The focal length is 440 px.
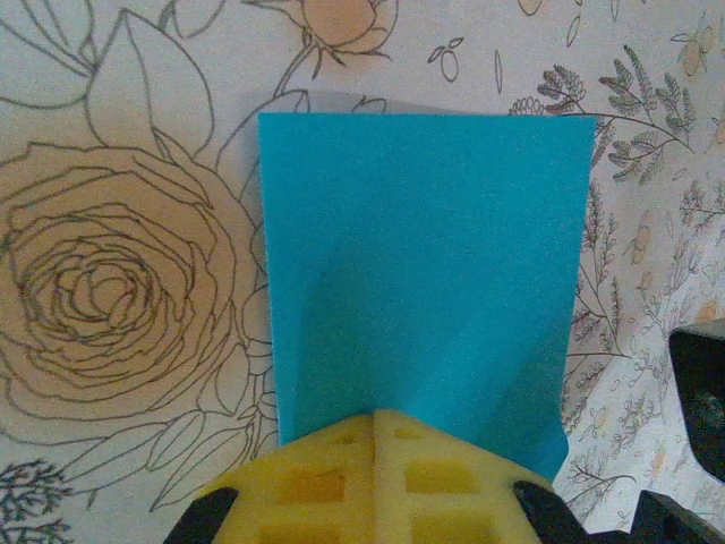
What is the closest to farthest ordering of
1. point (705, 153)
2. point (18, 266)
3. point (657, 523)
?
point (18, 266) → point (657, 523) → point (705, 153)

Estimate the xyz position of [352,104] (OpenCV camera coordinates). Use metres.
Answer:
(-0.002, -0.028, 0.074)

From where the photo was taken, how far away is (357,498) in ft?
0.20

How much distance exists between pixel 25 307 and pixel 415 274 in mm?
64

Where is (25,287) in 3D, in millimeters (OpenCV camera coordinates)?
(-42, 2, 53)

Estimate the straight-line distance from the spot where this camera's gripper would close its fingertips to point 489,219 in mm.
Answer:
53

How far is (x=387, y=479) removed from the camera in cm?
6.5

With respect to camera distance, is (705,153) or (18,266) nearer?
(18,266)

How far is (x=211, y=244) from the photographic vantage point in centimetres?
6.6

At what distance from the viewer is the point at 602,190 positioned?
129 millimetres

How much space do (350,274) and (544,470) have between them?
0.11 metres

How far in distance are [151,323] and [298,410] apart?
1.25 inches

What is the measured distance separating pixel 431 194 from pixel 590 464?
14.7 cm

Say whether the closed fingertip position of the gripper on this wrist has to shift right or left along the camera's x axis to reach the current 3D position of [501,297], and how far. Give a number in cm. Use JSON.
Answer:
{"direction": "right", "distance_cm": 3.1}

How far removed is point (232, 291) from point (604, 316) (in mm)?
131

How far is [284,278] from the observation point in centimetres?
7.4

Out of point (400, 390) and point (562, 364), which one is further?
point (562, 364)

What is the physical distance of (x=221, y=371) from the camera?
71 millimetres

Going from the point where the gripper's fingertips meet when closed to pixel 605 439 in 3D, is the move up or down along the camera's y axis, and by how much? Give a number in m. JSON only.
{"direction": "down", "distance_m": 0.033}

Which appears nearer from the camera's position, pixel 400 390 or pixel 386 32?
pixel 386 32

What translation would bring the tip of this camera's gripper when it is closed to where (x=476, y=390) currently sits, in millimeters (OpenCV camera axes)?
(26, -4, 18)

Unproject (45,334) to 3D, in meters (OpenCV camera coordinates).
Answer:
(-0.041, 0.008, 0.056)

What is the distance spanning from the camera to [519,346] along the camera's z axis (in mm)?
119

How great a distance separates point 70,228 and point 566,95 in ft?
0.36

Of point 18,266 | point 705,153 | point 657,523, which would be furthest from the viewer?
point 705,153

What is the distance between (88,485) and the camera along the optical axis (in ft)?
0.21

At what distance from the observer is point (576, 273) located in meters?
0.13
